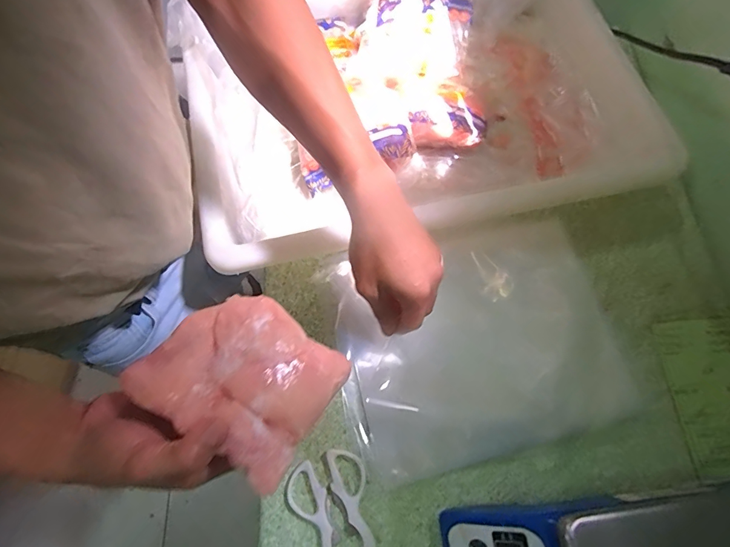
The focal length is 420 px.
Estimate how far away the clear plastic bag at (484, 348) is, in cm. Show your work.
Edge pixels: (345, 407), (614, 332)
Physical span ≈ 32.9 cm
Span in pixels = √((614 − 345)² + (407 − 332)²) = 279 px
Depth = focal length × physical span / span in pixels = 420 × 32.9 / 279 = 49.5 cm
